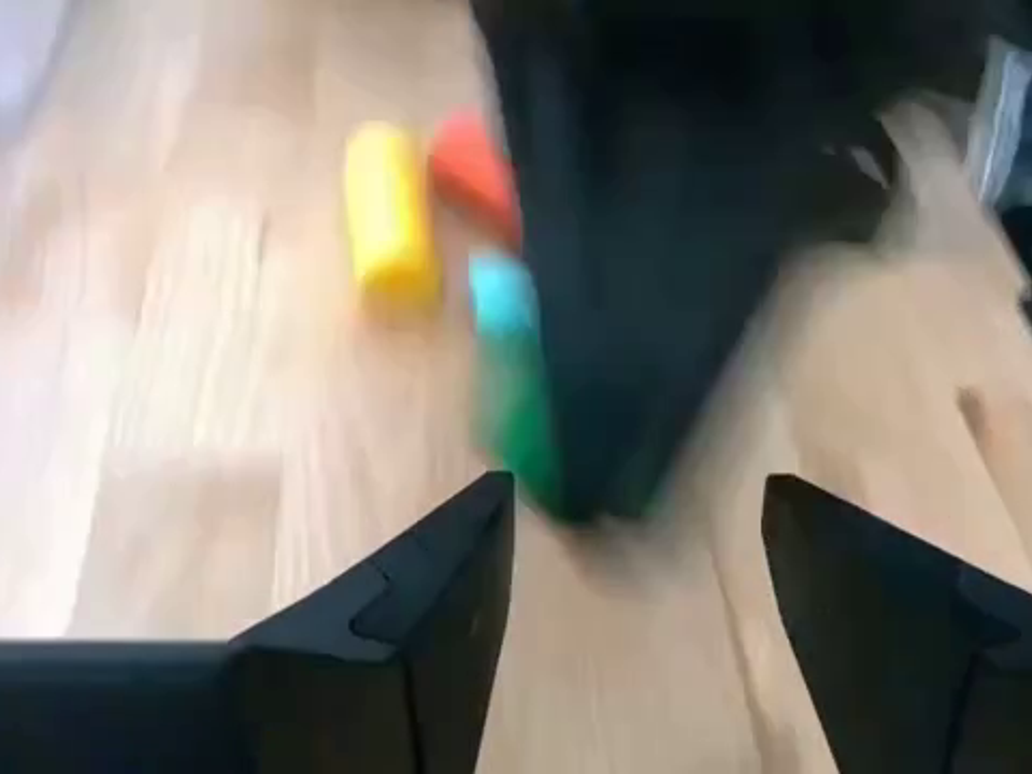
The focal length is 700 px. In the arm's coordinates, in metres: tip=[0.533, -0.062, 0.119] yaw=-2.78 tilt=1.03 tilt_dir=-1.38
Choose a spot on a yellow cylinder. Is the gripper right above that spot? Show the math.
Yellow cylinder: pixel (390, 205)
Going straight down, the gripper lands at: (642, 514)
Gap right in the image ≈ -0.059 m
Gap up in the image ≈ 0.151 m
Image right, in the arm's axes = (cos(yaw), sin(yaw)) = (cos(-2.78), sin(-2.78)) = (-0.935, -0.354)
Image up, in the arm's axes = (-sin(yaw), cos(yaw)) = (0.354, -0.935)
Move = gap right × image right + gap up × image up = -0.059 × (-0.935, -0.354) + 0.151 × (0.354, -0.935) = (0.109, -0.120) m
Target = tip + move = (0.533, -0.062) + (0.109, -0.120) = (0.642, -0.182) m
Length of the move = √(0.109² + (-0.120)²) = 0.162 m
Lined up (within 0.02 m)? 0.162 ≥ 0.02, so no
